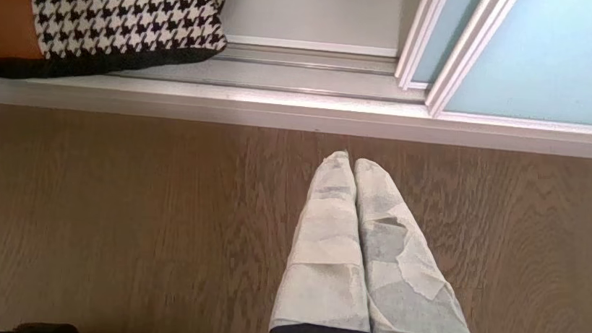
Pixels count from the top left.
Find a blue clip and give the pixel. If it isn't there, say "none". none
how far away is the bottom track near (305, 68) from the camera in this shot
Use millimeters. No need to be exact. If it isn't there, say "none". About 682 millimeters from the camera.
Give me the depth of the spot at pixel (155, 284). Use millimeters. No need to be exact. The depth is 658 millimeters.
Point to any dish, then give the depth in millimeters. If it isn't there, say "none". none
